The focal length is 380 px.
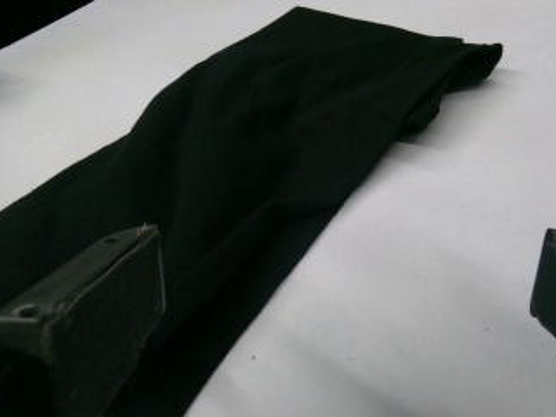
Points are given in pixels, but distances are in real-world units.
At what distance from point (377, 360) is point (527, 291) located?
6.7 cm

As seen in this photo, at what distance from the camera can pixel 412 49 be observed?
10.35 inches

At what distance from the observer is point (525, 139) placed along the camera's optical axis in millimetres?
195

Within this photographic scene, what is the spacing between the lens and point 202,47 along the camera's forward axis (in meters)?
0.39

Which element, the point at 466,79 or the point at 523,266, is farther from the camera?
the point at 466,79

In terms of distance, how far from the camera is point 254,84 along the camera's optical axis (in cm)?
26.5

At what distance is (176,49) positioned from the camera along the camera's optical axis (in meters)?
0.40

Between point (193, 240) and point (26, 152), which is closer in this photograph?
point (193, 240)

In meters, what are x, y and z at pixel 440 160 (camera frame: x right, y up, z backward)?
(0.091, 0.027, -0.203)

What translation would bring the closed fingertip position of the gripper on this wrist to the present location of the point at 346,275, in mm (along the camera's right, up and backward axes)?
(14, -25, -62)

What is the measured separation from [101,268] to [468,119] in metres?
0.22

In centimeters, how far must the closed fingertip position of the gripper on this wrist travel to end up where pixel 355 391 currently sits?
6.9

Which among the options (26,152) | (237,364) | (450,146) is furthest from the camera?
(26,152)

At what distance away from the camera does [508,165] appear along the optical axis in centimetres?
18.7

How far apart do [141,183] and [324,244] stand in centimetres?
12.0

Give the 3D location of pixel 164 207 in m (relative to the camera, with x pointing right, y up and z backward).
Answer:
(-0.066, 0.000, -0.228)

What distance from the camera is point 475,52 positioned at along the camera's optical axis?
0.23 meters

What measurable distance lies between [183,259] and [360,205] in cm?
9.7

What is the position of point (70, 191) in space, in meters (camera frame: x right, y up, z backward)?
(-0.127, 0.010, -0.243)

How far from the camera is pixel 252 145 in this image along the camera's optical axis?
0.24m

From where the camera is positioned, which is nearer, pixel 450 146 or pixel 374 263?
pixel 374 263

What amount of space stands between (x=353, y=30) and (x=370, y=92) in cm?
9.1

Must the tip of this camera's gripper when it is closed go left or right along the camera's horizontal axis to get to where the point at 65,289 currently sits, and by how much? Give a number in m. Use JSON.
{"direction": "left", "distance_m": 0.052}

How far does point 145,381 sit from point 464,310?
13.6 cm

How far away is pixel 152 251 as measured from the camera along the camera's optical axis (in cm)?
8.2

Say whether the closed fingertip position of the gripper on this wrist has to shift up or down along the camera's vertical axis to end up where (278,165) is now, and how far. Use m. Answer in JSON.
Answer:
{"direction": "up", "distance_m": 0.032}

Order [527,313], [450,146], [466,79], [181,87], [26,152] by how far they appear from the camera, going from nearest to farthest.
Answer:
1. [527,313]
2. [450,146]
3. [466,79]
4. [181,87]
5. [26,152]
